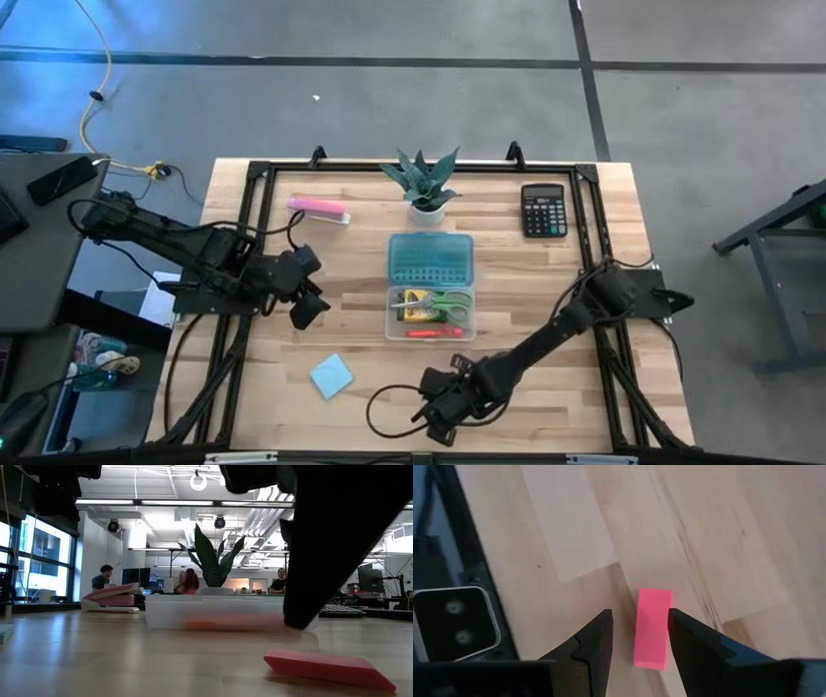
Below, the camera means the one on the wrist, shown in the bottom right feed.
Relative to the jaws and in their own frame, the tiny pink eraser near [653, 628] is 0.7 centimeters right, 1.2 centimeters down and 0.8 centimeters forward.
